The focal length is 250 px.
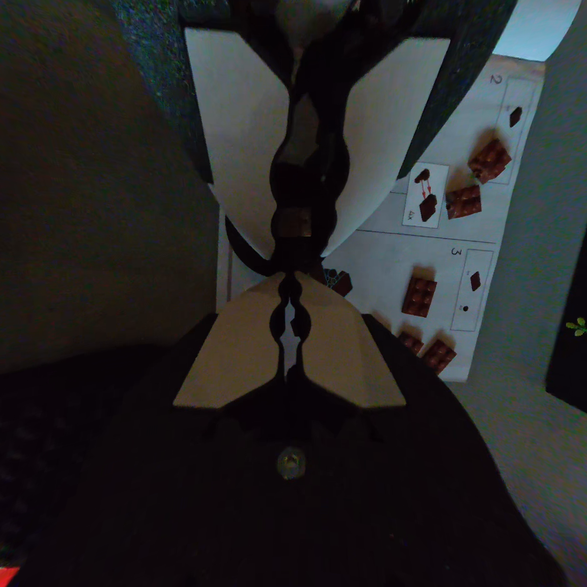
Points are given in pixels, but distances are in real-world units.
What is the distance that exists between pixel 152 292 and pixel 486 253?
0.212 meters

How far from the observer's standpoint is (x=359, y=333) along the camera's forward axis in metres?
0.086

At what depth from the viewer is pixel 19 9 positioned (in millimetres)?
119

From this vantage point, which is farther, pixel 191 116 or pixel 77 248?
pixel 77 248

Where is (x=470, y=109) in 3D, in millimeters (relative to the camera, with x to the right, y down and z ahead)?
(102, -106, 141)

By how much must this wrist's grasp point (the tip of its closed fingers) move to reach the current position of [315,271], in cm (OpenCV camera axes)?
(1.5, -0.3, 1.0)

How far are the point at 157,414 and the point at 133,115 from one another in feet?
0.498

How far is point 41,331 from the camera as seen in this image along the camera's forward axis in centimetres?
14.9

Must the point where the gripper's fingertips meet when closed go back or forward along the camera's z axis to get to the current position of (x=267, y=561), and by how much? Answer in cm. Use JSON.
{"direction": "back", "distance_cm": 10.5}

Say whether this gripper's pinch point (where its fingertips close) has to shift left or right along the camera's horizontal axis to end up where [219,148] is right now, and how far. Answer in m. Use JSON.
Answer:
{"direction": "left", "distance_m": 0.023}

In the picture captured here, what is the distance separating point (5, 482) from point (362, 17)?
277 mm

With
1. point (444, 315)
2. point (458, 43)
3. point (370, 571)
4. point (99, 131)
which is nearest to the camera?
point (370, 571)

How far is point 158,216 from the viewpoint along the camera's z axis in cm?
14.1

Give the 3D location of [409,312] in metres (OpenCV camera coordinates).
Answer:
(0.075, 0.013, 0.160)

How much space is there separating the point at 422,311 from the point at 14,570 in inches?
14.03

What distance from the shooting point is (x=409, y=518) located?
0.042m

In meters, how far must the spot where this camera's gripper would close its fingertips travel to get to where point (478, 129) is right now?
0.139

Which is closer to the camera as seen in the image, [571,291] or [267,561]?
[267,561]

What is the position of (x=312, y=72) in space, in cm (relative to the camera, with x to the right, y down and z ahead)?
(0.7, -8.4, 9.3)

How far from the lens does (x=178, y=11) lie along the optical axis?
0.056m

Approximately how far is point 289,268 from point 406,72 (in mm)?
96

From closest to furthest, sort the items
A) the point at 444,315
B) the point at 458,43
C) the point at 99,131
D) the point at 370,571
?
1. the point at 370,571
2. the point at 458,43
3. the point at 99,131
4. the point at 444,315

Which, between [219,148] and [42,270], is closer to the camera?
[219,148]

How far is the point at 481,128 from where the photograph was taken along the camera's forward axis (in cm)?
14.4

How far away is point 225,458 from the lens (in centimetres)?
5.0

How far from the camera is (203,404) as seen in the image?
64 mm

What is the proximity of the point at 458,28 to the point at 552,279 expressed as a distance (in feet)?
0.579
